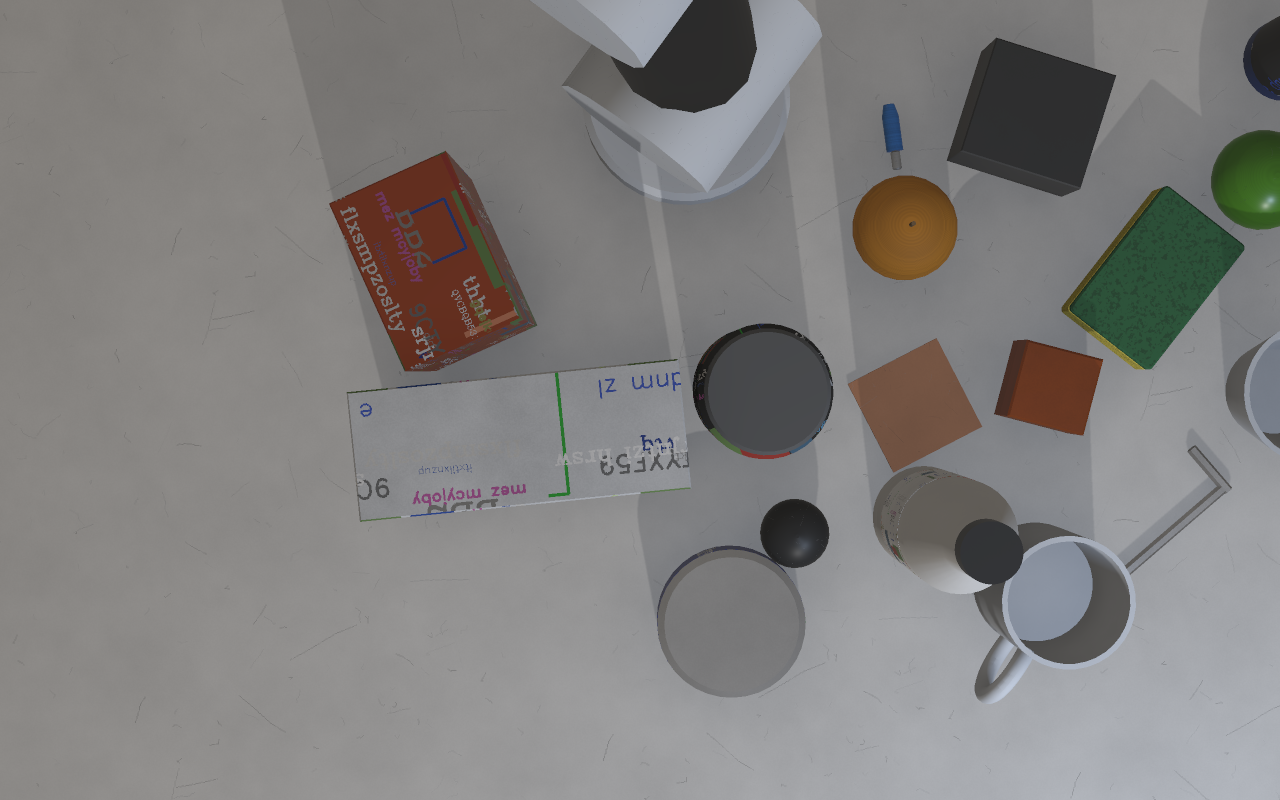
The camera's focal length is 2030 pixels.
At what distance from the camera does the box at (433, 264) appear? Tell me briefly.
Relative to the camera, the box at (433, 264) sits at a depth of 103.0 cm.

Work out how far pixel (508, 162) is from the camera's viewpoint. Tell me briefly.
Pixel (508, 162) is at a depth of 118.9 cm.

Estimate, in the real 3D scene, the distance from the cube at (1048, 386) to pixel (1121, 628). Tell me briefly.
distance from the cube at (1048, 386) to pixel (1121, 628) is roughly 14.2 cm

Please tell me the depth of the ball at (794, 533) as seen from the camera. Tell me briefly.
The ball at (794, 533) lies at roughly 115.3 cm from the camera.

